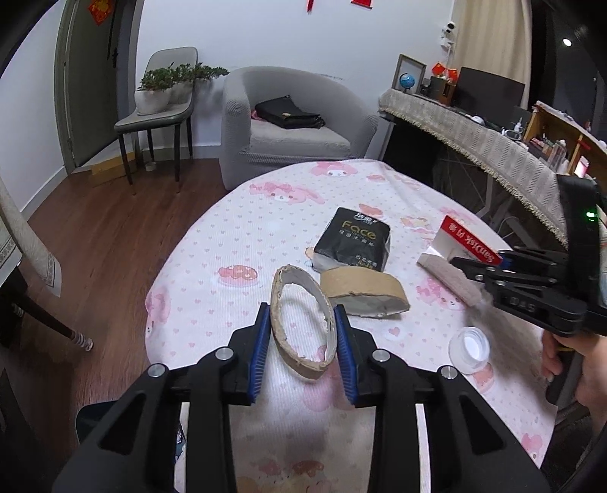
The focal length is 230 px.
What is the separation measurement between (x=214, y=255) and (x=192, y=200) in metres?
1.074

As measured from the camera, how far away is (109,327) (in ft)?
1.793

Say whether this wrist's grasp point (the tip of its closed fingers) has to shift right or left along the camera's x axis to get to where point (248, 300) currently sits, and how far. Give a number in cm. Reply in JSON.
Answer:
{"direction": "left", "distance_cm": 3.6}

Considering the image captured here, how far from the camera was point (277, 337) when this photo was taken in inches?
4.14

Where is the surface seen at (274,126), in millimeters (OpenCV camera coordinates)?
(-133, -611, 1013)

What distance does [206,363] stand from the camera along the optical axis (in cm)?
6.8

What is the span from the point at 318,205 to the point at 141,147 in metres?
1.707

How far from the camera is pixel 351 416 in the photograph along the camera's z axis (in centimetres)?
10.7

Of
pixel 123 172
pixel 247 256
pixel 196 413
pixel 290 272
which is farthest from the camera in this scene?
pixel 123 172

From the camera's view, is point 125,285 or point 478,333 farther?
point 125,285

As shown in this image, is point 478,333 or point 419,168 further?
point 419,168

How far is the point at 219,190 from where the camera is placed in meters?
1.182

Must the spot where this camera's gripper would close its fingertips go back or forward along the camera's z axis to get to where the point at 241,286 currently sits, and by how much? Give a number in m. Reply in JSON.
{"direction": "forward", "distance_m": 0.031}

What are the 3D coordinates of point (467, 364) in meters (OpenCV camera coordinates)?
(0.129, 0.088, 0.131)

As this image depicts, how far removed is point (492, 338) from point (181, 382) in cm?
24.5

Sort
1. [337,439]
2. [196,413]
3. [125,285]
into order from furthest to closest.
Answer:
[125,285] → [337,439] → [196,413]

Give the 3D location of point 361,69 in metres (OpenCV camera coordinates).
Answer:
(0.399, -1.222, 1.169)

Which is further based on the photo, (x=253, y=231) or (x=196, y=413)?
(x=253, y=231)

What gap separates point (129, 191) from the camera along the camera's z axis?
1074mm

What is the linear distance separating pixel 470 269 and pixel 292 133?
0.986 meters

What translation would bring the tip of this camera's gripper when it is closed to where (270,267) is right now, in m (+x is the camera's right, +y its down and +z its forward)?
(-0.024, -0.023, 0.048)

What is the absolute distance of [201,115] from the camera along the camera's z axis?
124.2cm

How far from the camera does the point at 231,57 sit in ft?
3.288

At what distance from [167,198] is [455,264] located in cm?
126.8

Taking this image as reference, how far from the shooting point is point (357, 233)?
0.191 meters

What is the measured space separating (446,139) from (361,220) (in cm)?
108.3

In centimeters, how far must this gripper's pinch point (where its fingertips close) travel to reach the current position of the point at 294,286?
4.0
